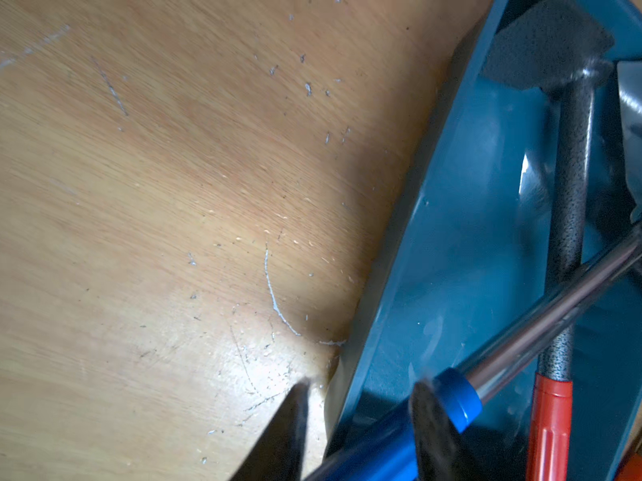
Checking: how far is the spot at pixel <233, 152> from my camera right now? Use millimeters. -> 189
Checking: how far is the spot at pixel <331, 362> from my camera right now? Use millimeters. -> 216
Checking: how far is the spot at pixel <334, 98> from my camera right now? Use millimeters. -> 196
